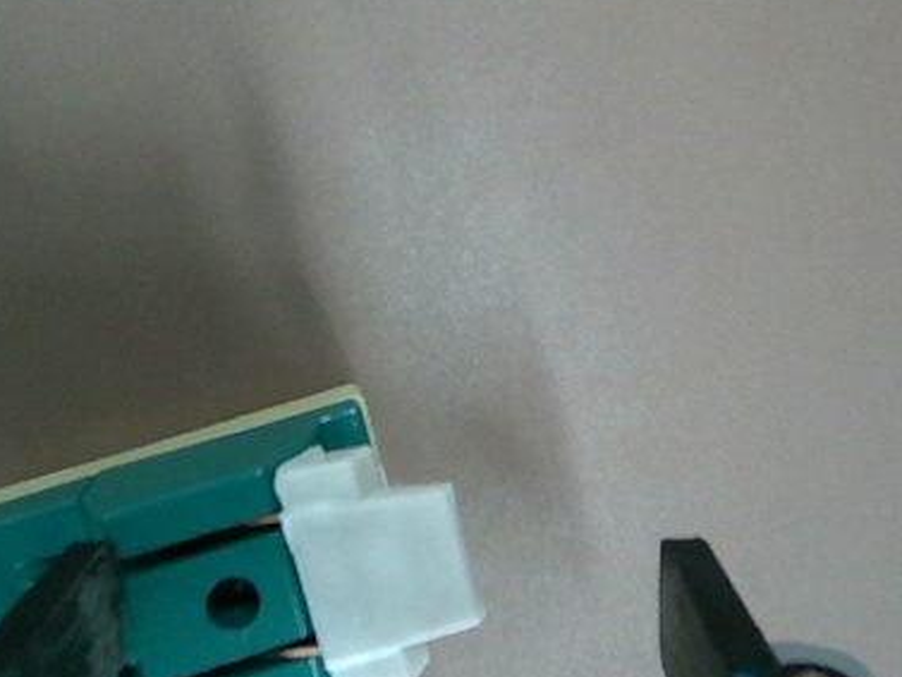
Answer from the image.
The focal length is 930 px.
the narrow green rectangular load switch at (235, 520) horizontal offset from tool tip: 2.5 cm to the left
required vertical gripper shift to the narrow green rectangular load switch at (235, 520), wrist frame: 1.4 cm up
